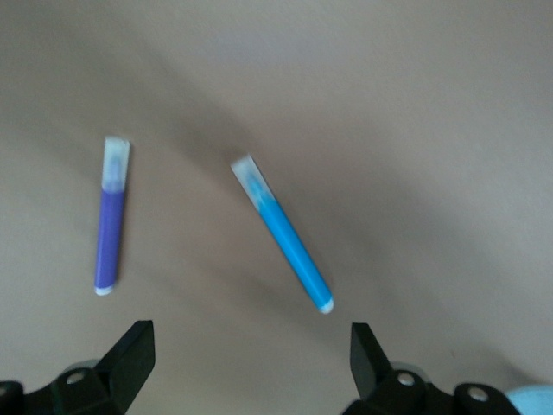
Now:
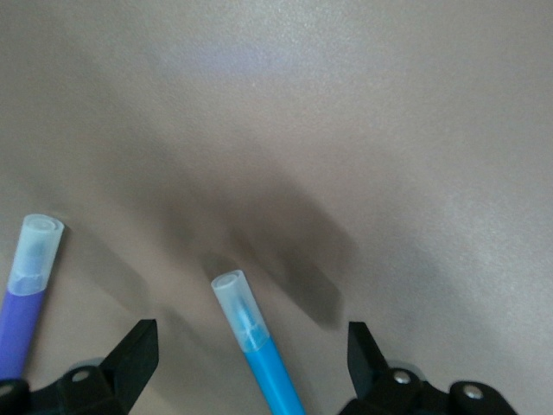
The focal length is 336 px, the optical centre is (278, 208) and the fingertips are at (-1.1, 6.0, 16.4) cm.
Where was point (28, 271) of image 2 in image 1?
[113, 176]
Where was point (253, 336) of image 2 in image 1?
[263, 199]
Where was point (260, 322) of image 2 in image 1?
[266, 190]
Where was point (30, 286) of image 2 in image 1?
[116, 187]
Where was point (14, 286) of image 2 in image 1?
[106, 186]
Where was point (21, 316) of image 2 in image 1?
[112, 208]
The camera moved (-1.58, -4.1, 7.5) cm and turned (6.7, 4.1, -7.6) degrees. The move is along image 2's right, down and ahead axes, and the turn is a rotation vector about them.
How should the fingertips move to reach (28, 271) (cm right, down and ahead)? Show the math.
Match in image 1: (113, 176)
Lens distortion: small
Without the rotation = (113, 176) rotated by (-6.7, -4.1, 7.6) degrees = (87, 191)
Disparity in y = 191 - 271 = -80 px
Pixels from centre = 191 - 208 = -17 px
Depth = (focal length * move down - pixels from centre * move ahead) / disparity = (336 * (-4.1) - (-17) * 7.5) / (-80) = (-1377.6 - (-127.5)) / (-80) = -1250.1 / (-80) = 15.6 cm
Right of the camera ≈ -11.8 cm
Down from the camera ≈ 3.0 cm
Offset = (right, down, depth) - fingertips = (-11.8, 3.0, 15.6) - (-1.1, 6.0, 16.4) = (-10.7, -3.0, -0.8) cm
Is that point where the fingertips would close? no
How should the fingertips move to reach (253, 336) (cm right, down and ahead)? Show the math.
Match in image 1: (263, 199)
Lens distortion: small
Without the rotation = (263, 199) rotated by (-6.7, -4.1, 7.6) degrees = (237, 235)
Disparity in y = 235 - 336 = -101 px
Pixels from centre = 235 - 208 = 27 px
Depth = (focal length * move down - pixels from centre * move ahead) / disparity = (336 * (-4.1) - 27 * 7.5) / (-101) = (-1377.6 - 202.5) / (-101) = -1580.1 / (-101) = 15.6 cm
Right of the camera = (x - centre x) * depth / focal length = (253 - 278) * 15.6 / 336 = -1.2 cm
Down from the camera = (y - centre y) * depth / focal length = (336 - 208) * 15.6 / 336 = 5.9 cm
Offset = (right, down, depth) - fingertips = (-1.2, 5.9, 15.6) - (-1.1, 6.0, 16.4) = (-0.1, -0.1, -0.8) cm
Is that point where the fingertips would close? yes
